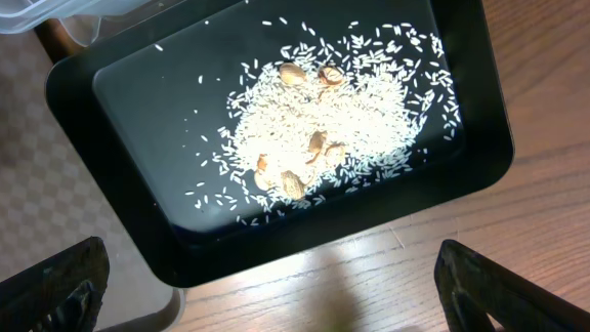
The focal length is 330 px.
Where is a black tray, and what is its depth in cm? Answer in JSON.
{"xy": [119, 107], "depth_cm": 25.5}
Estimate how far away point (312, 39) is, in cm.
23.3
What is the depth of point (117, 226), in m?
0.288
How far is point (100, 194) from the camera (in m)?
0.278
